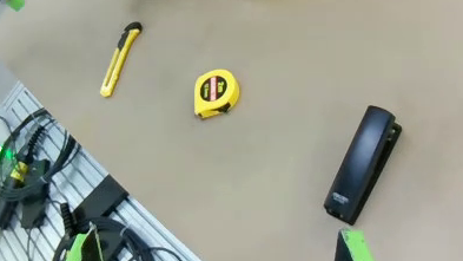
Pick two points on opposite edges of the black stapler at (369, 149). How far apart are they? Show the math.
Physical size ~ 11.4 cm
Edges: (336, 217), (388, 112)
Size in pixels = sqrt((388 - 336)**2 + (217 - 112)**2) = 117 px
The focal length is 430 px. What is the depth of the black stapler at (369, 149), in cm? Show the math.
Distance from the camera = focal length * physical size / size in pixels = 430 * 11.4 / 117 = 41.9 cm
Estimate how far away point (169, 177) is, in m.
0.542
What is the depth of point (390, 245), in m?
0.381
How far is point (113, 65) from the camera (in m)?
0.685
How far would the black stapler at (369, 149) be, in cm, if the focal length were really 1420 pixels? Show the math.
Distance from the camera = focal length * physical size / size in pixels = 1420 * 11.4 / 117 = 138.4 cm
